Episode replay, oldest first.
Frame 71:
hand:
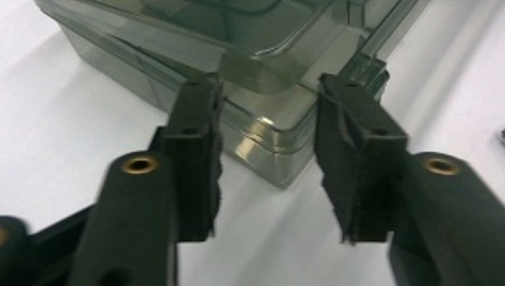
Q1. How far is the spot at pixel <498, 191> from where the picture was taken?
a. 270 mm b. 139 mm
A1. b.

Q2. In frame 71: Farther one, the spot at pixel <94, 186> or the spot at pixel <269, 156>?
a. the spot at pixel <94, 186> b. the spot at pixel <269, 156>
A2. a.

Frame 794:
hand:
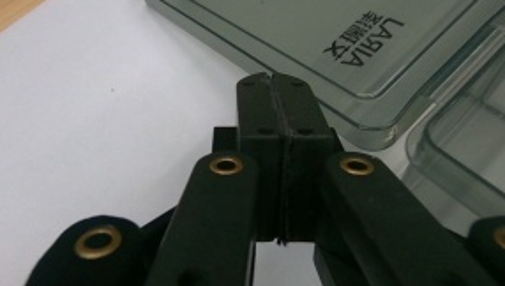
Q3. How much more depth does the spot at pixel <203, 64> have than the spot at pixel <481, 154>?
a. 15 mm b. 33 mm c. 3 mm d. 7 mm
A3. b.

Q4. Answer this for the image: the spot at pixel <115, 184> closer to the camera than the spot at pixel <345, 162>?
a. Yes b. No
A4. b.

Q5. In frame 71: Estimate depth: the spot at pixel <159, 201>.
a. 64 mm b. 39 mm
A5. a.

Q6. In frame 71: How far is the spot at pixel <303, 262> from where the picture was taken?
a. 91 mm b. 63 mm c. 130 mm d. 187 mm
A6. c.

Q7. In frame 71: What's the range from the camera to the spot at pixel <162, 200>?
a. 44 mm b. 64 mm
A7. b.

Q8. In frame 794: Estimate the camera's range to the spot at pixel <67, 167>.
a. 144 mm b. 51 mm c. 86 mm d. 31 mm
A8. a.

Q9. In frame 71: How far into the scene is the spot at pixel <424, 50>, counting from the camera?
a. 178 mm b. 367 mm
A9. a.

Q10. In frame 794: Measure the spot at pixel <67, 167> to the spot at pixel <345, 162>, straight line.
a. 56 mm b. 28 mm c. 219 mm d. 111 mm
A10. d.

